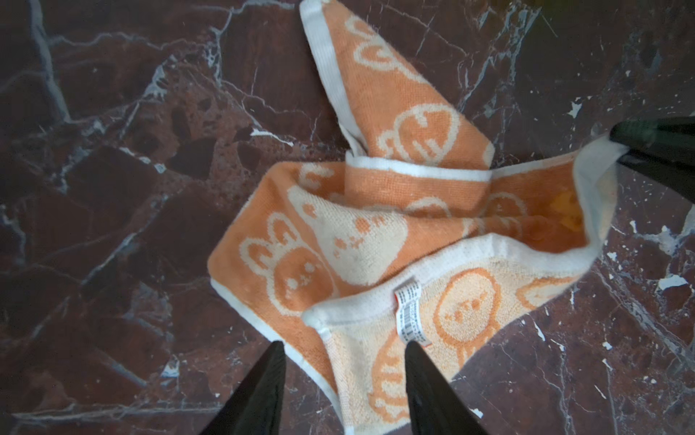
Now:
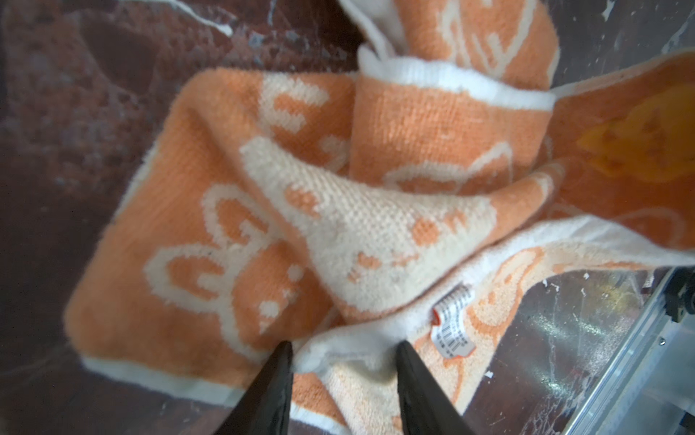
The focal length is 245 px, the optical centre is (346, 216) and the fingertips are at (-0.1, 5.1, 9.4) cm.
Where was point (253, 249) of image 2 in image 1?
[288, 248]
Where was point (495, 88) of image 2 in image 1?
[418, 168]
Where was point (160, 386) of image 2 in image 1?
[235, 306]
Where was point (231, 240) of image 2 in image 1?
[278, 240]
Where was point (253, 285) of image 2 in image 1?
[285, 267]
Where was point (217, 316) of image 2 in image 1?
[266, 279]
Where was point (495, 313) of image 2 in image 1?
[461, 330]
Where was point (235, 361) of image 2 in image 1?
[271, 309]
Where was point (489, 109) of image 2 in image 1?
[414, 179]
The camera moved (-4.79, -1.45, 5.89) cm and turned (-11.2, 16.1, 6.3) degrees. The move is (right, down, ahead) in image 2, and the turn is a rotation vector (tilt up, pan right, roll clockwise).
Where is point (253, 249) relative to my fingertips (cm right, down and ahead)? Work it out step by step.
In image 1: (288, 248)
Lens distortion: small
Without the rotation = (288, 248) rotated by (11.2, -16.1, -6.3) degrees = (211, 211)
Shift in x = 211 - 253 = -42 px
Pixels from centre = 211 - 346 = -135 px
Depth = (focal length · move right - pixels from centre · move ahead) / shift = (245 · (-4.79) - (-135) · 5.89) / (-42) = (-1173.55 - (-795.15)) / (-42) = -378.4 / (-42) = 9.0 cm
Right of the camera = (x - centre x) · depth / focal length = (253 - 346) · 9.0 / 245 = -3.4 cm
Down from the camera = (y - centre y) · depth / focal length = (249 - 216) · 9.0 / 245 = 1.2 cm
Offset = (right, down, depth) - fingertips = (-3.4, 1.2, 9.0) - (-0.1, 5.1, 9.4) = (-3.3, -3.9, -0.4) cm
Would the fingertips close on that exact spot? no
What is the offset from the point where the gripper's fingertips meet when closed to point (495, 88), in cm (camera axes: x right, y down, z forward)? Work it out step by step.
In image 1: (418, 168)
Lens distortion: small
Without the rotation = (418, 168) rotated by (11.2, -16.1, -6.3) degrees = (341, 114)
Shift in x = 341 - 495 = -154 px
Pixels from centre = 341 - 346 = -5 px
Depth = (focal length · move right - pixels from centre · move ahead) / shift = (245 · (-4.79) - (-5) · 5.89) / (-154) = (-1173.55 - (-29.45)) / (-154) = -1144.1 / (-154) = 7.4 cm
Right of the camera ≈ 4.5 cm
Down from the camera ≈ -3.6 cm
Offset = (right, down, depth) - fingertips = (4.5, -3.6, 7.4) - (-0.1, 5.1, 9.4) = (4.6, -8.7, -2.0) cm
Would the fingertips close on that exact spot? no
